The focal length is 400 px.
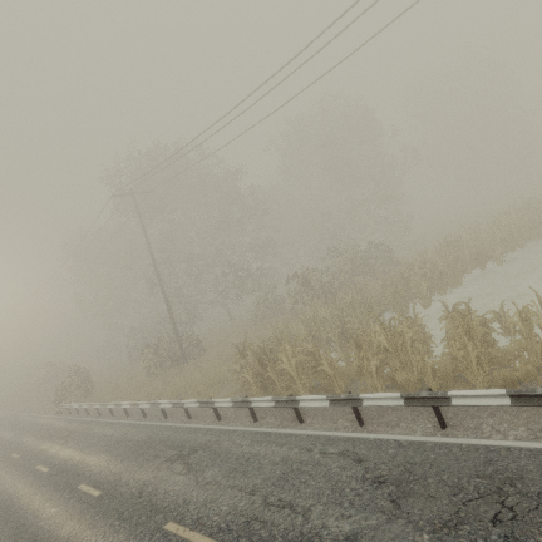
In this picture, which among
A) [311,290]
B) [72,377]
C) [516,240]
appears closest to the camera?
[516,240]

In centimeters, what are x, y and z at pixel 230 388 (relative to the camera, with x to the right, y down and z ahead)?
(-180, 511, 1731)

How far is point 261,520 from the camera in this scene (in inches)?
283

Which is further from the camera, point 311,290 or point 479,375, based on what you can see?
point 311,290

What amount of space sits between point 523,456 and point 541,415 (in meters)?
1.45

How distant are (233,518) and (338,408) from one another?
444cm

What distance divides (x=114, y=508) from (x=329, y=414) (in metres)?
5.96

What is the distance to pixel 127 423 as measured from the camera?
58.6 feet

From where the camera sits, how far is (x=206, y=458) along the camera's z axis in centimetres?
1074

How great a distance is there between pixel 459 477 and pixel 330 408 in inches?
201

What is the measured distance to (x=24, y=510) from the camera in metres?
12.4

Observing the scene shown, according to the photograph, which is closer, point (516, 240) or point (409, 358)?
point (409, 358)

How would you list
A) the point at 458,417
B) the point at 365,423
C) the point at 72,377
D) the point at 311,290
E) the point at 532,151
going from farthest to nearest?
the point at 532,151, the point at 72,377, the point at 311,290, the point at 365,423, the point at 458,417

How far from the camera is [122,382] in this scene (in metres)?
30.1

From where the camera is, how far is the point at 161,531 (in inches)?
320

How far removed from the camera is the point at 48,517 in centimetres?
1108

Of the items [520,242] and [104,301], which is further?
[104,301]

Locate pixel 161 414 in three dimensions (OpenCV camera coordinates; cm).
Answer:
(-490, 640, 1765)

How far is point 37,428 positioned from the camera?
25372 millimetres

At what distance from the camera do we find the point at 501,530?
5129 mm

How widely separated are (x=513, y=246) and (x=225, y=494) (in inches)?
770
